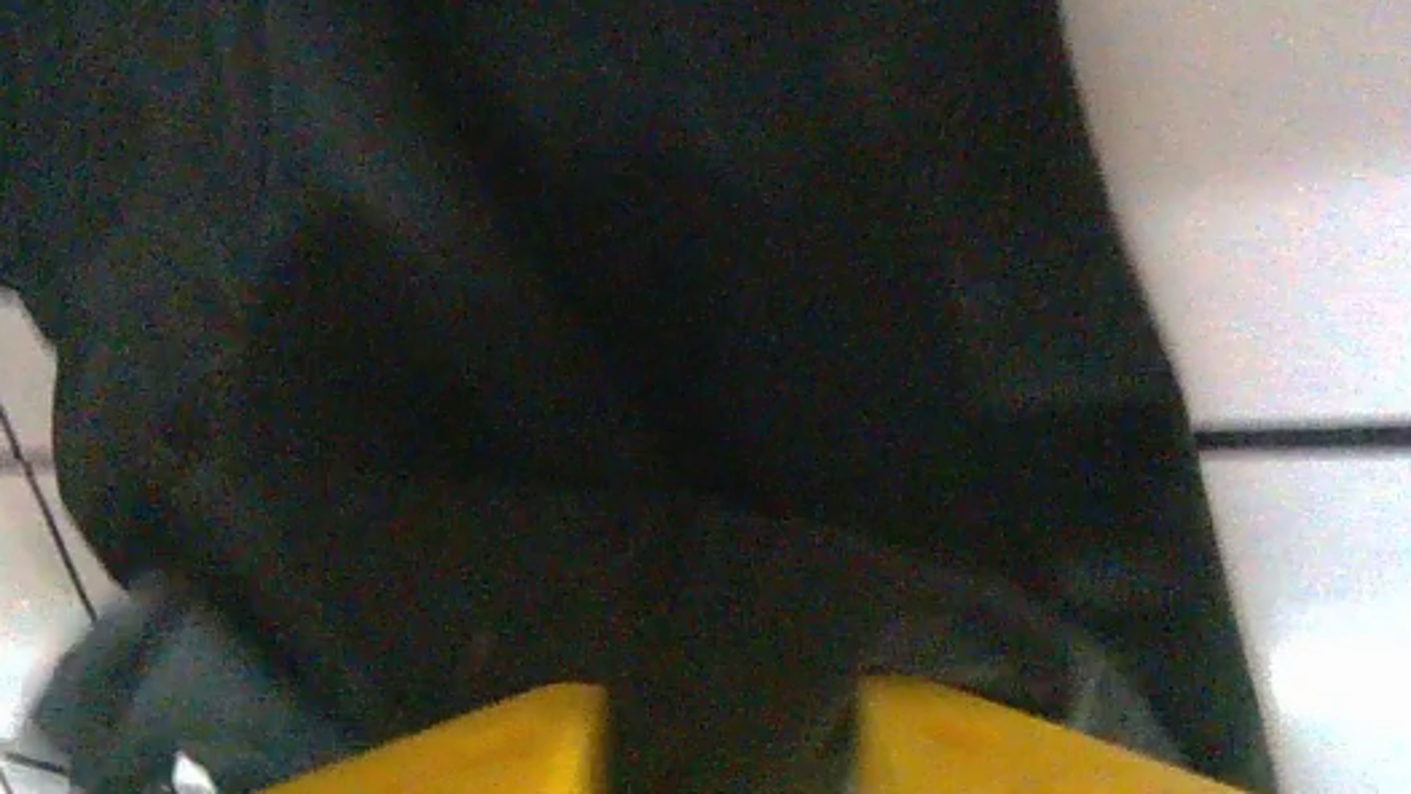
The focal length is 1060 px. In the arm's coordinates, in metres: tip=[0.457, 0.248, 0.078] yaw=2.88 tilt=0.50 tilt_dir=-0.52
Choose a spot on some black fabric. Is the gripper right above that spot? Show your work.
Black fabric: pixel (502, 124)
Spot straight below the gripper: (927, 474)
Error right in the picture: about -0.060 m
Error up in the picture: about 0.044 m
Picture right, in the arm's axes = (cos(yaw), sin(yaw)) = (cos(2.88), sin(2.88)) = (-0.966, 0.259)
Picture up, in the arm's axes = (-sin(yaw), cos(yaw)) = (-0.259, -0.966)
Move = error right * picture right + error up * picture up = -0.060 * (-0.966, 0.259) + 0.044 * (-0.259, -0.966) = (0.047, -0.058) m
New position = tip + move = (0.457, 0.248) + (0.047, -0.058) = (0.504, 0.190) m
Length of the move = sqrt(0.047^2 + (-0.058)^2) = 0.075 m
Lined up (within 0.02 m)? 0.075 >= 0.02, so no
